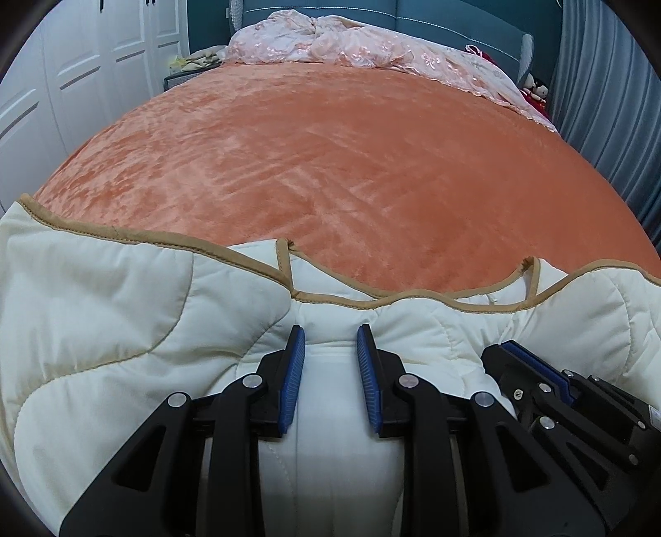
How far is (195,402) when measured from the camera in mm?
65

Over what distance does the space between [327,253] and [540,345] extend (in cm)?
14.3

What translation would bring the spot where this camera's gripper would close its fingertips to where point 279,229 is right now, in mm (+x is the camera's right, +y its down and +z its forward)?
(-33, -61, 34)

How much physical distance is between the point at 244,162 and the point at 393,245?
0.160 metres

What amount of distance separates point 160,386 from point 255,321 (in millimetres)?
51

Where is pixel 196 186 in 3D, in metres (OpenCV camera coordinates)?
(-0.118, -0.073, 0.193)

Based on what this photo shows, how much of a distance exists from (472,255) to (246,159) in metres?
0.216

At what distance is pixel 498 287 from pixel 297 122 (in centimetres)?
29.7

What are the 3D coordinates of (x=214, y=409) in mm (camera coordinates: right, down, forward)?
(-36, 43, 64)

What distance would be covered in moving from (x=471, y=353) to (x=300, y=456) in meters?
0.095

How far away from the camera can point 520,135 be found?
1.536 feet

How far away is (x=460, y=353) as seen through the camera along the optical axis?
0.110 m

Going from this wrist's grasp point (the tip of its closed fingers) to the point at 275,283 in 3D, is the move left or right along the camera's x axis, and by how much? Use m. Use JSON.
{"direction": "left", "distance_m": 0.025}

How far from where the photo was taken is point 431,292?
131 mm

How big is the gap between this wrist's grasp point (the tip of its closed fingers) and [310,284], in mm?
30

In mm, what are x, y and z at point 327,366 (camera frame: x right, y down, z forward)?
(-1, 43, 107)

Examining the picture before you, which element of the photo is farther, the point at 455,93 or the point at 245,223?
the point at 455,93

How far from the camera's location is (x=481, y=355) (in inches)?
4.48

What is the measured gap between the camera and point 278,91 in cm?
41.3

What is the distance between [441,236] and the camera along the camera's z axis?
0.172m

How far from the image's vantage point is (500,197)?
0.219 meters

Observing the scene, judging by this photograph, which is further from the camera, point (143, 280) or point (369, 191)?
point (369, 191)

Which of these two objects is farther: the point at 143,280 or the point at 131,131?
the point at 131,131

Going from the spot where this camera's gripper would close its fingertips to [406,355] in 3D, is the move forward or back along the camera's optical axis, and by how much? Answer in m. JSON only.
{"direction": "back", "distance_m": 0.020}

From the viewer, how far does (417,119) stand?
345mm

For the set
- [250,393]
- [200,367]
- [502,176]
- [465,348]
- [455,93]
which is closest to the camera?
[250,393]

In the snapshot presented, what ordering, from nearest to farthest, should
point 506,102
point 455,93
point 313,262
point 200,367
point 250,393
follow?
point 250,393 → point 200,367 → point 313,262 → point 455,93 → point 506,102
